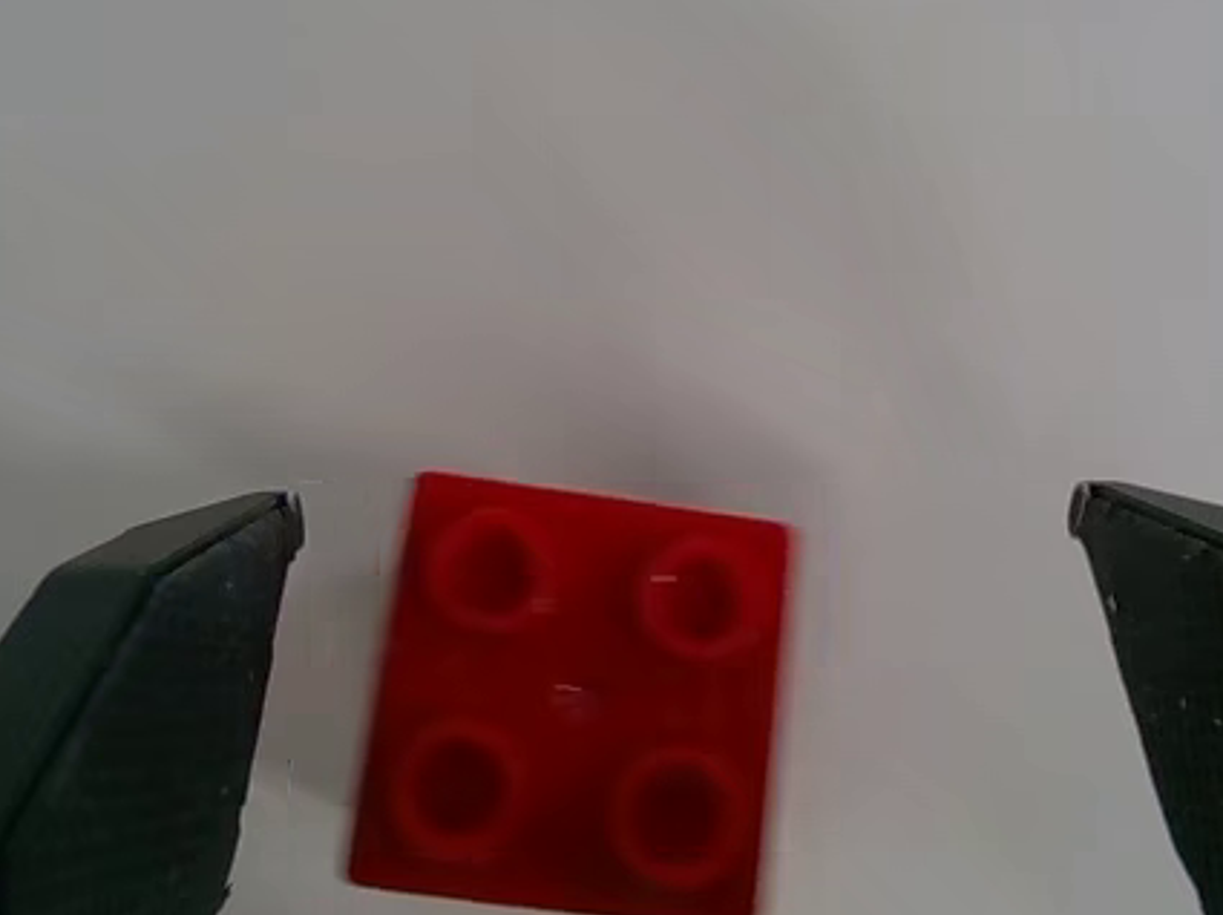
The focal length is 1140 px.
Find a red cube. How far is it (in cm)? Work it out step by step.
Position in the image: (576, 694)
Edge pixels: (549, 907), (604, 499)
Size in pixels = √((604 − 549)² + (907 − 499)²) = 412 px
Physical size ≈ 3.3 cm
Depth = focal length × physical size ÷ size in pixels = 1140 × 3.3 ÷ 412 = 9.1 cm
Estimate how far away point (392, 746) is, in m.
0.091
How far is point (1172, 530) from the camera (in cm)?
8.6
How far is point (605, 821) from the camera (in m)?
0.089
